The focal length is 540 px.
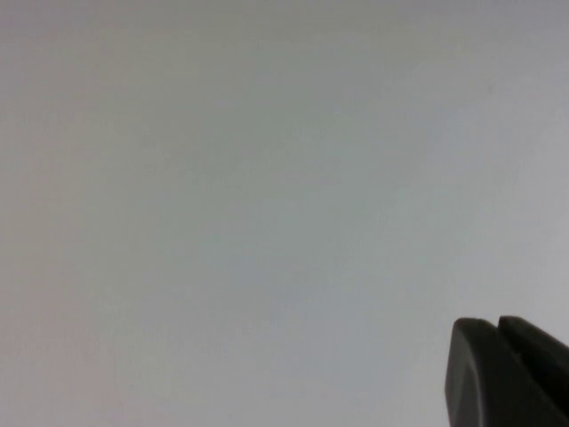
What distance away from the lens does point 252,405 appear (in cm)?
44.0

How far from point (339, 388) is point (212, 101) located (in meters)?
0.251

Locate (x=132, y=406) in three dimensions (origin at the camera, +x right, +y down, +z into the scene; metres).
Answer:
(-0.115, 0.143, 0.416)

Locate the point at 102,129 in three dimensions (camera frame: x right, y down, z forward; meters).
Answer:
(-0.134, -0.068, 0.404)

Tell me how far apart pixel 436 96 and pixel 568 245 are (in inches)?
6.43

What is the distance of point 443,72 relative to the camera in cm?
42.1

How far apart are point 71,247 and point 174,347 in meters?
0.110

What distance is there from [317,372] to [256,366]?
0.051 meters

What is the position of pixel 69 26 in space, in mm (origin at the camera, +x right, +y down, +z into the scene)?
(-154, -142, 396)

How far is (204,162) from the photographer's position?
414 mm

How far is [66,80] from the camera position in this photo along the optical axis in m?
0.399

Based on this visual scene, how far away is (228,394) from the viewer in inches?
17.15

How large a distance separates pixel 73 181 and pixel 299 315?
202 mm

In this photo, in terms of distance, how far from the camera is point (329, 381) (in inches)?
17.32

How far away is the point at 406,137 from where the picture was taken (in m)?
0.423

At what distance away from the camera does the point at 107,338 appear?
414 mm

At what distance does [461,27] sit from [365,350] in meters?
0.266

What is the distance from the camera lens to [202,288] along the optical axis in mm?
430
